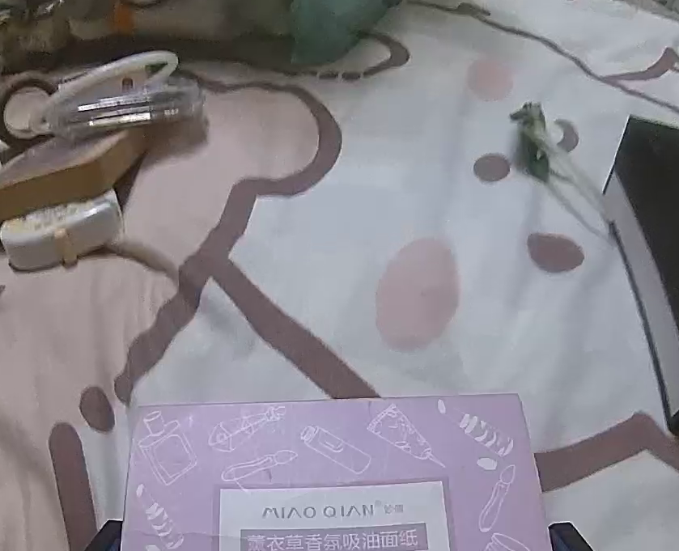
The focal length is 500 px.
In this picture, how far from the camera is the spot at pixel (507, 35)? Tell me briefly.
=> Looks like 31.3cm.
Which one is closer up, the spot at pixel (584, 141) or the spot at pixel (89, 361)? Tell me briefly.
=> The spot at pixel (89, 361).
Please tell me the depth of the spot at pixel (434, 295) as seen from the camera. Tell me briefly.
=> Roughly 16.5cm.
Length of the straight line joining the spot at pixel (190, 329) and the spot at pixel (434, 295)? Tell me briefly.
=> Roughly 8.1cm.
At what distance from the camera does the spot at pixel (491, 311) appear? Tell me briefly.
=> 16.1cm or so.
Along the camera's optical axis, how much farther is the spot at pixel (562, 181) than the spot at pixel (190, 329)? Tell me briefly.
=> Close to 5.3cm.
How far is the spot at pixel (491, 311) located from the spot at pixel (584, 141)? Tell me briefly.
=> Around 13.2cm, point to point.
